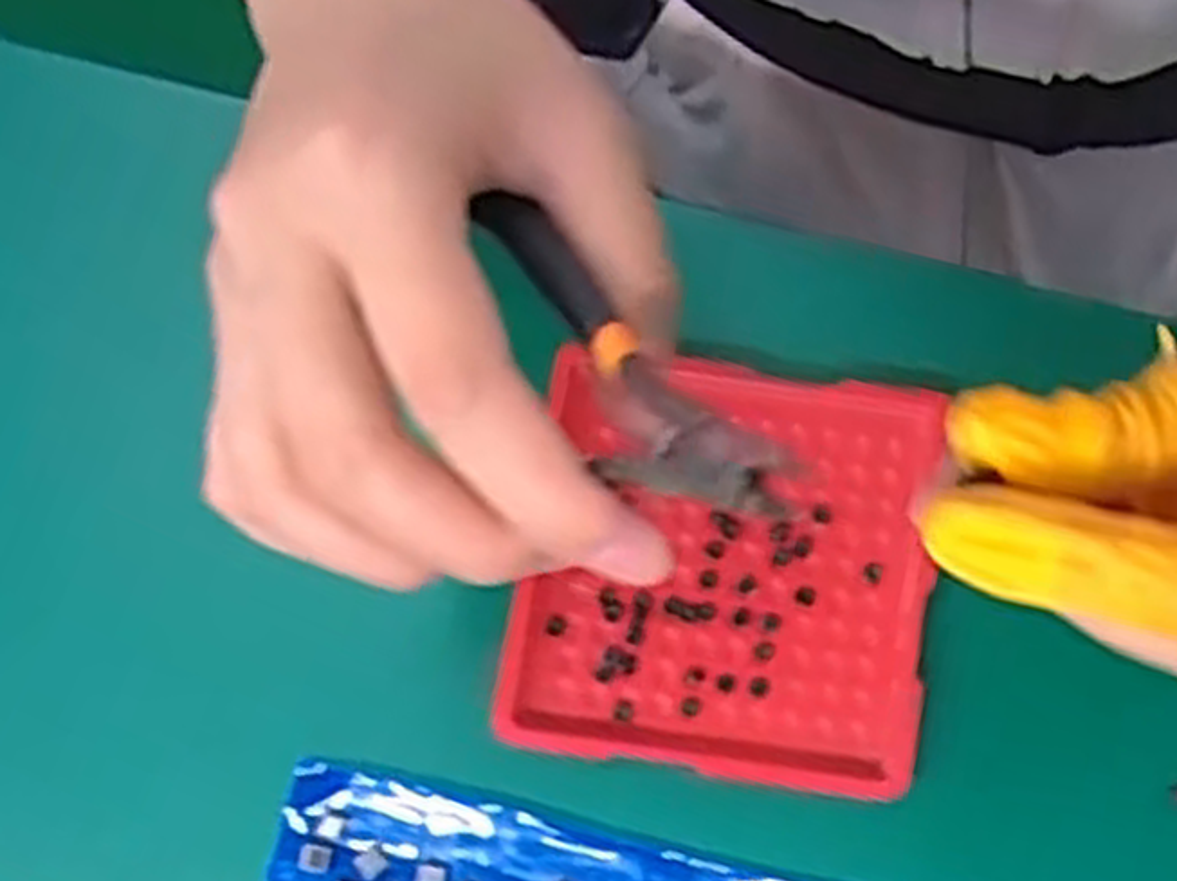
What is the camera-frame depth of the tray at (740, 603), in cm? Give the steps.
Edge pixels: (506, 623), (924, 684)
True size across the view ≈ 10.4 cm
Size in pixels = √((924 - 506)² + (684 - 623)²) = 422 px
Focal length ≈ 1440 px
Distance from the camera = focal length × true size / size in pixels = 1440 × 10.4 / 422 = 35.5 cm
